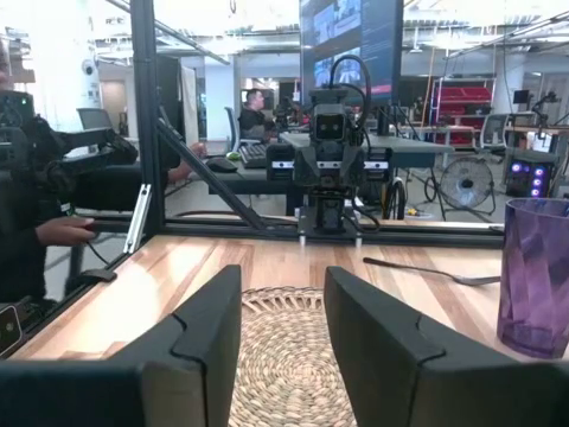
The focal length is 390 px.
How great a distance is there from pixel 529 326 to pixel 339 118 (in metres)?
0.346

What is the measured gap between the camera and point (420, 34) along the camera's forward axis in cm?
487.9

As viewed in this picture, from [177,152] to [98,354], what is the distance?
0.432 metres

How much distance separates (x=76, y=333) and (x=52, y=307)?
0.078 metres

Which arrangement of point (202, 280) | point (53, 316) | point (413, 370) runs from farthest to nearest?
point (202, 280), point (53, 316), point (413, 370)

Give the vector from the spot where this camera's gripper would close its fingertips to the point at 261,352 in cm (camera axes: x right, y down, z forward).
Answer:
(-2.5, 12.6, 28.8)

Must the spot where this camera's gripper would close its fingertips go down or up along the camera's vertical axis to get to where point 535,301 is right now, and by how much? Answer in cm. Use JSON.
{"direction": "down", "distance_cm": 7.0}

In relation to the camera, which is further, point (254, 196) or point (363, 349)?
point (254, 196)

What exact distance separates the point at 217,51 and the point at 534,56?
154.75 inches

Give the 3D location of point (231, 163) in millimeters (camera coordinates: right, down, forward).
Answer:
(-176, -165, 1253)

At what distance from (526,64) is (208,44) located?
399.8 cm

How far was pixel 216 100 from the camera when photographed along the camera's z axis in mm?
4915

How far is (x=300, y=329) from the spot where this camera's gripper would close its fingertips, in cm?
35.6

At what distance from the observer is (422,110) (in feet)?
16.162

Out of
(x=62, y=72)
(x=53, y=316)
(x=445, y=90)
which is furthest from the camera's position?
(x=445, y=90)

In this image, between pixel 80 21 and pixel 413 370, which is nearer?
pixel 413 370

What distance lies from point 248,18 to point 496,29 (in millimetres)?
3052

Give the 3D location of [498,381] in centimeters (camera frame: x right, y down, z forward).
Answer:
(2.4, 1.9, 4.5)

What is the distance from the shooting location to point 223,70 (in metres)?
4.811

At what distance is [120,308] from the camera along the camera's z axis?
0.478m

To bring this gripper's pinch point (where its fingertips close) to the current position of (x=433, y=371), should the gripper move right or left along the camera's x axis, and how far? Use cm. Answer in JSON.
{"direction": "right", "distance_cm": 2.2}

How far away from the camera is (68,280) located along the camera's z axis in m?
0.572

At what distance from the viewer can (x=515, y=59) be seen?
16.689 ft

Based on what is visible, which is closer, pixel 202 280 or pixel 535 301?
pixel 535 301

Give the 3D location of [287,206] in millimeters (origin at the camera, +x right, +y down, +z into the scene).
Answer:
(5, -18, 1069)

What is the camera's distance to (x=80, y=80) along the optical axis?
388.3 centimetres

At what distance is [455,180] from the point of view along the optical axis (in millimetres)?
4632
